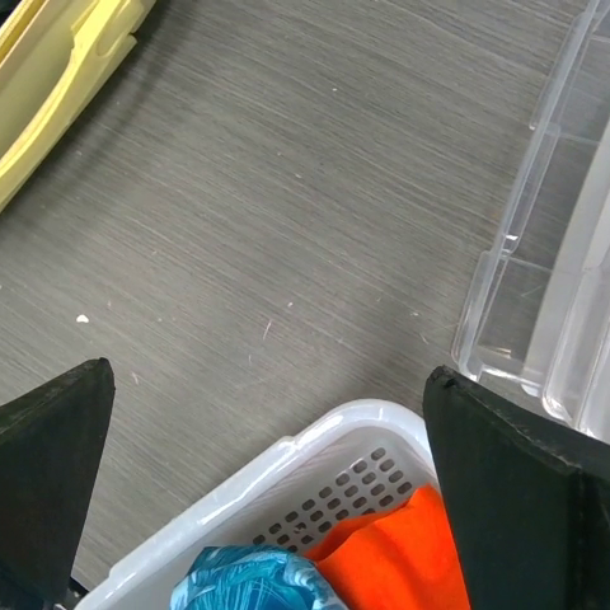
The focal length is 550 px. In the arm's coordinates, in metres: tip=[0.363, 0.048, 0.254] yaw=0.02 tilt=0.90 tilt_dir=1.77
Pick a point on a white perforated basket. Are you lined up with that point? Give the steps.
White perforated basket: pixel (341, 470)
Going straight down, the gripper lands at: (348, 341)
Error right in the picture ≈ -0.005 m
Error up in the picture ≈ -0.088 m
Picture right, in the arm's axes = (cos(yaw), sin(yaw)) = (cos(0.02), sin(0.02)) = (1.000, 0.020)
Picture up, in the arm's axes = (-sin(yaw), cos(yaw)) = (-0.020, 1.000)
Move = error right · picture right + error up · picture up = -0.005 · (1.000, 0.020) + (-0.088) · (-0.020, 1.000) = (-0.003, -0.088) m
Target = tip + move = (0.363, 0.048) + (-0.003, -0.088) = (0.360, -0.040) m
Distance to move = √((-0.003)² + (-0.088)²) = 0.088 m
Lined up (within 0.02 m)? 0.088 ≥ 0.02, so no
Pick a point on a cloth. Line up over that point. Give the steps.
Cloth: pixel (240, 577)
Going straight down, the gripper lands at: (348, 341)
Error right in the picture ≈ -0.052 m
Error up in the picture ≈ -0.128 m
Picture right, in the arm's axes = (cos(yaw), sin(yaw)) = (cos(0.02), sin(0.02)) = (1.000, 0.020)
Picture up, in the arm's axes = (-sin(yaw), cos(yaw)) = (-0.020, 1.000)
Move = error right · picture right + error up · picture up = -0.052 · (1.000, 0.020) + (-0.128) · (-0.020, 1.000) = (-0.049, -0.129) m
Target = tip + move = (0.363, 0.048) + (-0.049, -0.129) = (0.314, -0.081) m
Distance to move = √((-0.049)² + (-0.129)²) = 0.138 m
Already lined up (within 0.02 m)? 0.138 ≥ 0.02, so no
